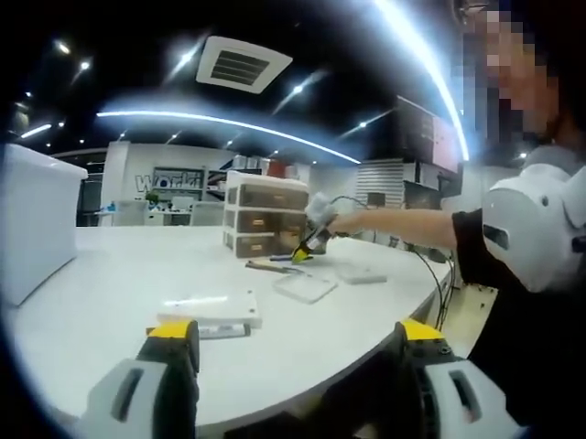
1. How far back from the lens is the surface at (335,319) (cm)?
26.0 cm.
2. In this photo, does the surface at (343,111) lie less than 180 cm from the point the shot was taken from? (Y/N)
N.
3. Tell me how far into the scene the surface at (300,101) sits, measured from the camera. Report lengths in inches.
103.4 in.
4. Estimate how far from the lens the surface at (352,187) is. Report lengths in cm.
502.2 cm.
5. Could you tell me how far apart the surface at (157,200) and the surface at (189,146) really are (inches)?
107.9 in.
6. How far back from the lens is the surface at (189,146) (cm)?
440.0 cm.
